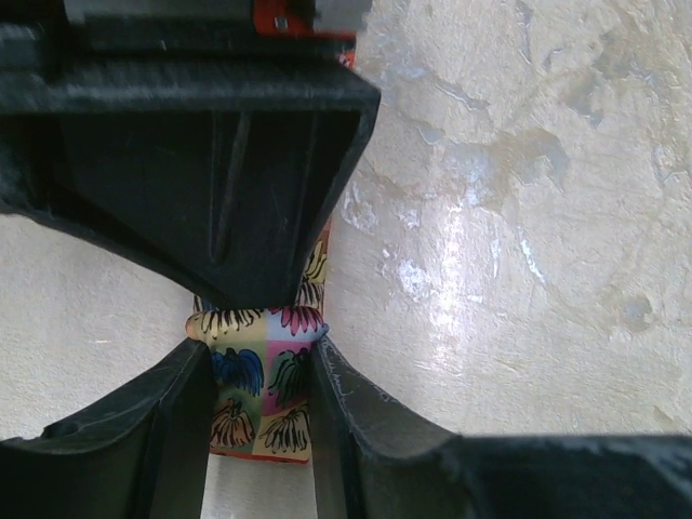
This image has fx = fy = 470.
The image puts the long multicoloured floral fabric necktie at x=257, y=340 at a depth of 13 cm.
